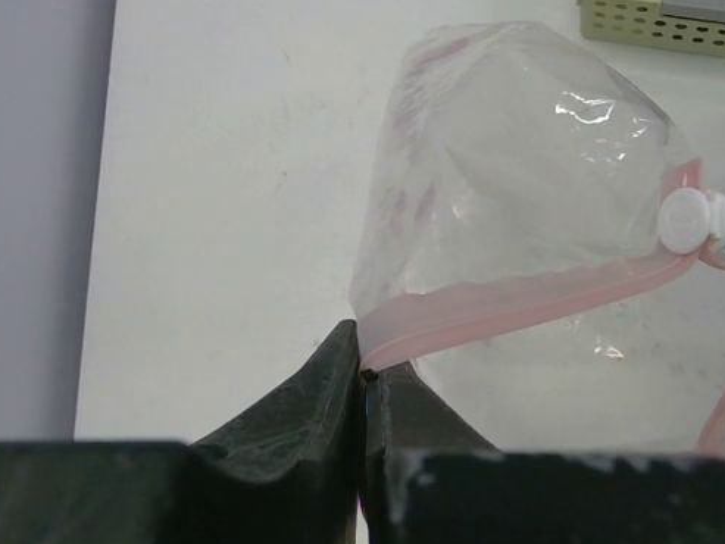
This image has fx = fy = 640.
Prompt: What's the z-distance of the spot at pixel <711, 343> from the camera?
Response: About 43.6 centimetres

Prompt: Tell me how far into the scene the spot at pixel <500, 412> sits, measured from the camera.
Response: About 46.8 centimetres

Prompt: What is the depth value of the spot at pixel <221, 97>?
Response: About 60.0 centimetres

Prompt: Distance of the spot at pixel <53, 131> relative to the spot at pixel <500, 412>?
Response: About 47.0 centimetres

